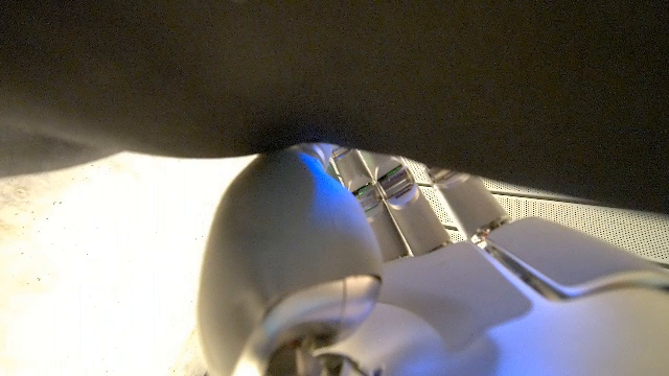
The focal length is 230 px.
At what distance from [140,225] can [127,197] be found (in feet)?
0.302

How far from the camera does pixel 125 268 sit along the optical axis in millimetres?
739

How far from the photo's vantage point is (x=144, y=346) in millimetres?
810

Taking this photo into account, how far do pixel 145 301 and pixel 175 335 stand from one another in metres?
0.199

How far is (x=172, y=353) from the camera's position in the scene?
90.5 centimetres

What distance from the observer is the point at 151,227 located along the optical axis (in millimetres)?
788

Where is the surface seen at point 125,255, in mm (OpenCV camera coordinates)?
(-665, 163, 735)

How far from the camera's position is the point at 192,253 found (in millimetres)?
935

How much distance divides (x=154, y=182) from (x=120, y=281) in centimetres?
30.3

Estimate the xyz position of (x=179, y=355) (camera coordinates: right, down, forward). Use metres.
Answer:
(-0.625, 0.574, 0.927)

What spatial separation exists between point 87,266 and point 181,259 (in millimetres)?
264

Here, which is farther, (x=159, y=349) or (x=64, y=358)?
(x=159, y=349)

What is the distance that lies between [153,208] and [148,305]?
0.315 meters

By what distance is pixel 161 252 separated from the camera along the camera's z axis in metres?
0.828

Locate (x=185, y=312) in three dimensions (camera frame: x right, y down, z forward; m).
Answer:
(-0.603, 0.419, 0.932)

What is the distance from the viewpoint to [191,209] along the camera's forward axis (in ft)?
2.983

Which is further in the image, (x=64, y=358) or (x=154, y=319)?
(x=154, y=319)

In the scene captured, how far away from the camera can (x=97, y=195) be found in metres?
0.659

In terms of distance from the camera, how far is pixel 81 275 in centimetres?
64.8

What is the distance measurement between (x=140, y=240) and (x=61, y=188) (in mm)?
235
